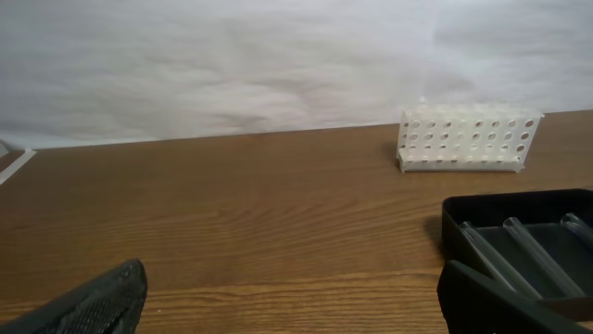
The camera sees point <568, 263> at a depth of 0.298m.
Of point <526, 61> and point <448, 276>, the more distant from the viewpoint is point <526, 61>.
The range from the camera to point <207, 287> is 0.308m.
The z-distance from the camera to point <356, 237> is 0.355m.
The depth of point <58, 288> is 0.317m.
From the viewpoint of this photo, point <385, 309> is 0.272m away.
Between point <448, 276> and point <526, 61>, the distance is 0.700m.
